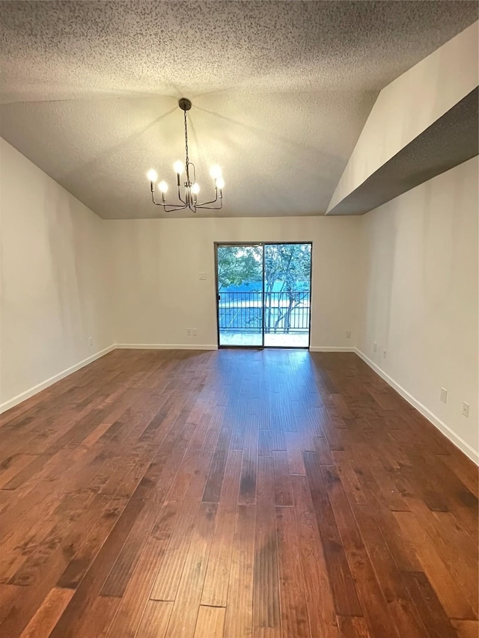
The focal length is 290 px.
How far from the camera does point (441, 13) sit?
1.47 m

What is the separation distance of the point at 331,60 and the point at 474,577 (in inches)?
119

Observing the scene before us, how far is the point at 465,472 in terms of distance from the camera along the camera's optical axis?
2.07 meters

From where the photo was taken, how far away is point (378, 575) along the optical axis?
1366 mm

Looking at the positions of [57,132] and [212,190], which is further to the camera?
[212,190]

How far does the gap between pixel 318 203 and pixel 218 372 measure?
2.95m

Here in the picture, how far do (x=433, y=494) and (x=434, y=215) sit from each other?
231 centimetres

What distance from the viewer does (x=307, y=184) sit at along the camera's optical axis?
3.95 metres

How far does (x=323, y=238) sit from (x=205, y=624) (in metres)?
4.79

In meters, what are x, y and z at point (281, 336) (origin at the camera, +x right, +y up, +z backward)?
(0.89, -0.37, -6.29)

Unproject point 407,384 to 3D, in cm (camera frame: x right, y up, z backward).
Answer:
(184, -71, -321)

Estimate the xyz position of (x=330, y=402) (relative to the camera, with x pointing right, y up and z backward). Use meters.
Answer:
(0.98, -0.90, -3.15)

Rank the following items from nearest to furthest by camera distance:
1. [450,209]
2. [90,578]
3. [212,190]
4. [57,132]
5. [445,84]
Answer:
[90,578] < [445,84] < [450,209] < [57,132] < [212,190]

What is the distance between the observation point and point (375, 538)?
156 centimetres

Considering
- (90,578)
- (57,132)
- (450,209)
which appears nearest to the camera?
(90,578)

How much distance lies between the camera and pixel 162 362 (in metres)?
4.66

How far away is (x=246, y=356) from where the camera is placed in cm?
495

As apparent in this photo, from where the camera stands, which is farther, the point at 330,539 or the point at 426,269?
the point at 426,269

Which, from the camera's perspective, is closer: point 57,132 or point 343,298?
point 57,132

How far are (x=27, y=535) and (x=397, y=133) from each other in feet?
11.4

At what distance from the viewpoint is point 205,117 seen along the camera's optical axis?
291 cm

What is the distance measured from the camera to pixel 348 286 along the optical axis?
4.96 metres

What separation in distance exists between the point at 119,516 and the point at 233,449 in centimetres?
92
